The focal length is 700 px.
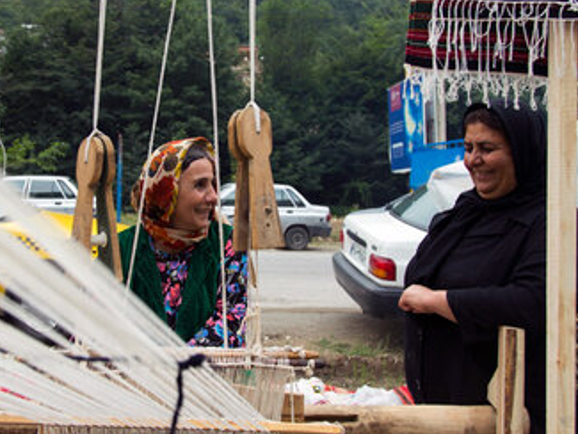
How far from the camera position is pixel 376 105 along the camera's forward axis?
38192 mm

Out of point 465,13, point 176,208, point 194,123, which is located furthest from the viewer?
point 194,123

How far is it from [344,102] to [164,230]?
1469 inches

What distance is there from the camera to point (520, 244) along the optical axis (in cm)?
213

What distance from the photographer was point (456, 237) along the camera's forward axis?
2310mm

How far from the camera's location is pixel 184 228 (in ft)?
7.00

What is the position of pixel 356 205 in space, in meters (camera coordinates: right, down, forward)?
(3.08, -0.56, 33.72)

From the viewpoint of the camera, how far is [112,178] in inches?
76.9

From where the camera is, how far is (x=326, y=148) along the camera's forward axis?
35218 mm

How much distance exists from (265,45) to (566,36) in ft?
142

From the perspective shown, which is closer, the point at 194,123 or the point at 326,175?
the point at 194,123

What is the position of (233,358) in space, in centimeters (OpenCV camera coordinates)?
(-14, 35, 174)

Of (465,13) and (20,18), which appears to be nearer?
(465,13)

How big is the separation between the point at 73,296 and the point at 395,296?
5.12 m

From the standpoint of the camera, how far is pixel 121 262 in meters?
2.08

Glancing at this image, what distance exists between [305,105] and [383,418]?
121ft

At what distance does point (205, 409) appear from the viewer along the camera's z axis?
1.41 m

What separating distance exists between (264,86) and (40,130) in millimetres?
15671

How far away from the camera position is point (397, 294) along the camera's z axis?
232 inches

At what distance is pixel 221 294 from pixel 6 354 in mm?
1206

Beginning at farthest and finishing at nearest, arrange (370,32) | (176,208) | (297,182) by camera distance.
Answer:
(370,32) → (297,182) → (176,208)

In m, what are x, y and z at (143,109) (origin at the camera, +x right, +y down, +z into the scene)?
(-5.78, -4.28, 27.30)

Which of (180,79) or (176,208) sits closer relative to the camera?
(176,208)
